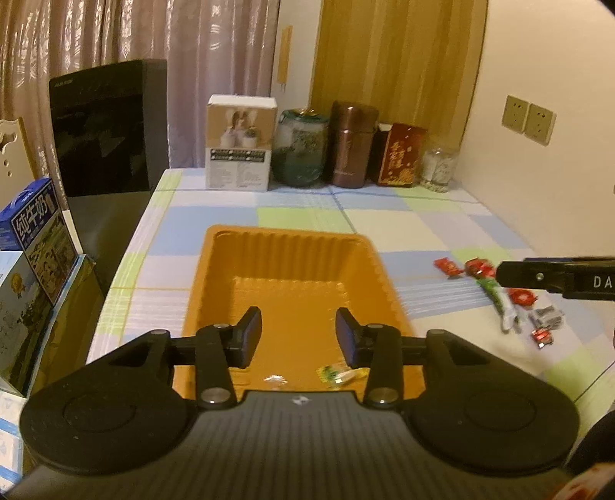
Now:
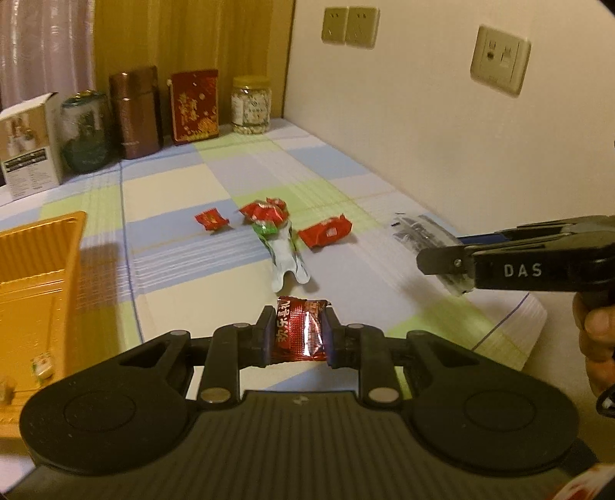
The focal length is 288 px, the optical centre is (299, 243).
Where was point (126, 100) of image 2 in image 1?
[346, 132]
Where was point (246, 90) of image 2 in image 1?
[438, 152]
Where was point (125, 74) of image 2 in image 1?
[350, 108]
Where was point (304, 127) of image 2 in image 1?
[473, 194]
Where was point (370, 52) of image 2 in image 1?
[545, 148]
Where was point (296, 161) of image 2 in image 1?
[479, 227]
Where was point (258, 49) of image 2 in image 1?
[446, 115]
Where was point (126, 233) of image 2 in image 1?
hidden
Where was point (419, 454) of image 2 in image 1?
on the gripper
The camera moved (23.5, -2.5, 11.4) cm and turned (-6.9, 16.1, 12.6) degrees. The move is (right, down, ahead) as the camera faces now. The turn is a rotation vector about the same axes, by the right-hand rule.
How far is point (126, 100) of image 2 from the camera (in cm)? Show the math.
Same point in image 1: (346, 132)
Lens distortion: too large to triangulate
Depth by eye ≈ 45.3 cm
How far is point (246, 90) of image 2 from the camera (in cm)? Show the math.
Same point in image 1: (438, 152)
Lens distortion: too large to triangulate
Depth by eye ≈ 59.7 cm
